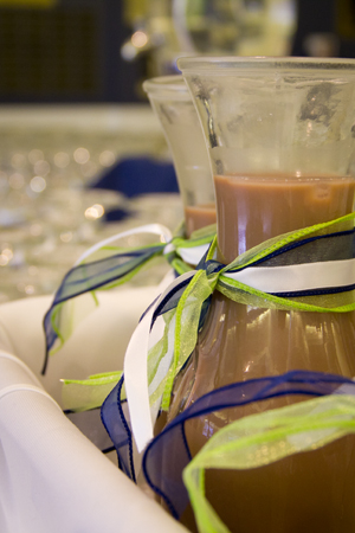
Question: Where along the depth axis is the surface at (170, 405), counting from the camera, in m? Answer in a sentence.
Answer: The z-distance from the camera to the surface at (170, 405) is 0.381 m.

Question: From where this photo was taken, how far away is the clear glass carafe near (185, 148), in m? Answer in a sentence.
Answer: The estimated depth of the clear glass carafe near (185, 148) from the camera is 0.469 m.

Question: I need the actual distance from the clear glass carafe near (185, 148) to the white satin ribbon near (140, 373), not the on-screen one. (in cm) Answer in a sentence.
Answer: Measured point to point, the clear glass carafe near (185, 148) and the white satin ribbon near (140, 373) are 14.6 cm apart.

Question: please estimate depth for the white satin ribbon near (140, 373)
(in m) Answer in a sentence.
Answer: From the viewpoint of this photo, the white satin ribbon near (140, 373) is 0.361 m away.

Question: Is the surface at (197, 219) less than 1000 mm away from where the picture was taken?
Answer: yes

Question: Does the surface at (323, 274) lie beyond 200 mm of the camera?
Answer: yes

